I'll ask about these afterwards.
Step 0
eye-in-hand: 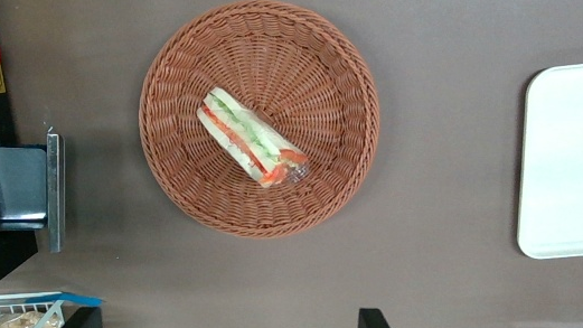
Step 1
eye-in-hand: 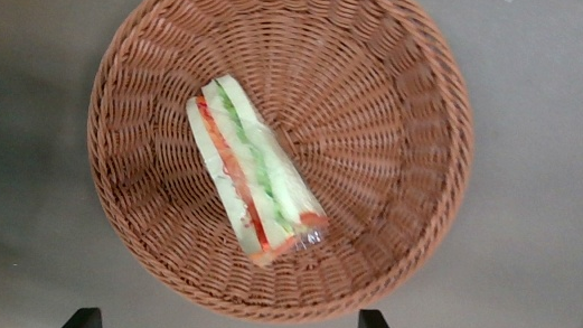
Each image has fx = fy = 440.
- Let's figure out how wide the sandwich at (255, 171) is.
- 5.5cm
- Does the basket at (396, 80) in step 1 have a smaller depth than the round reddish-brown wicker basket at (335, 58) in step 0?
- yes
